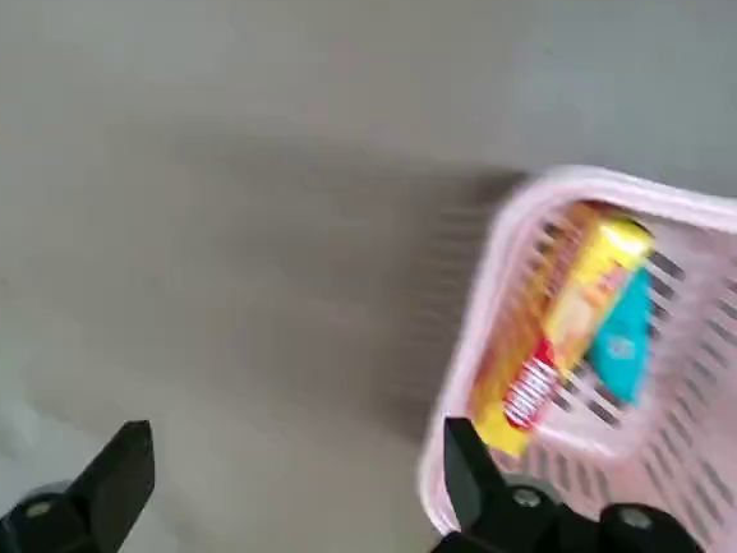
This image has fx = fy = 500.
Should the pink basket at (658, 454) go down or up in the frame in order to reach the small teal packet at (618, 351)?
Up
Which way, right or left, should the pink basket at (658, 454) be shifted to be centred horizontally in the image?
Left
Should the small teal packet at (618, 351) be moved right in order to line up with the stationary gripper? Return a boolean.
False
